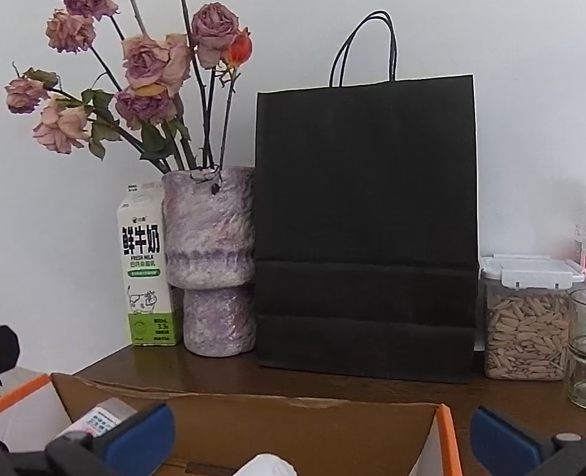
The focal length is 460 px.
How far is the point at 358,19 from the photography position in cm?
57.3

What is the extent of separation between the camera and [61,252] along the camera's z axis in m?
0.832

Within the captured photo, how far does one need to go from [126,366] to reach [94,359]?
1.072 feet

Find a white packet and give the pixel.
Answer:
(103,418)

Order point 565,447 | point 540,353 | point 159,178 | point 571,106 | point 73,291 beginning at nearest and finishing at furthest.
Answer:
point 565,447 → point 540,353 → point 571,106 → point 159,178 → point 73,291

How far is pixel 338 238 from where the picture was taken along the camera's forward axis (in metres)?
0.504

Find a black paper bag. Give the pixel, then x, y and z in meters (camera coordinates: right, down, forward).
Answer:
[366,231], at (0.080, -0.007, 0.491)

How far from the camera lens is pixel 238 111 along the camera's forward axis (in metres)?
0.650

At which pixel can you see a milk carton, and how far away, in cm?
(146,268), 62.7 cm

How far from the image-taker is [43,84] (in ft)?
1.844

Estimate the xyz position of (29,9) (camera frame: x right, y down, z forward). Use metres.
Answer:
(-0.593, -0.534, 0.809)

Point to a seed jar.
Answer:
(529, 323)

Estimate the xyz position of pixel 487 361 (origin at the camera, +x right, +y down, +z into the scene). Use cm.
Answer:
(21.6, 13.4, 46.3)

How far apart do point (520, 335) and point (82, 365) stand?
81.3 centimetres

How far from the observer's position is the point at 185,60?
1.567 feet

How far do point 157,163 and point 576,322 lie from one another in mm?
534

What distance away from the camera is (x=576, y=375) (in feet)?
1.250

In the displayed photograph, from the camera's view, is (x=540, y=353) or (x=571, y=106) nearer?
(x=540, y=353)

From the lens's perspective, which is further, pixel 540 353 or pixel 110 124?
pixel 110 124

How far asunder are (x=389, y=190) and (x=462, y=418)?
0.245m

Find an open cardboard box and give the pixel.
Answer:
[437, 446]

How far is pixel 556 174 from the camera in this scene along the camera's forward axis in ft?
1.648
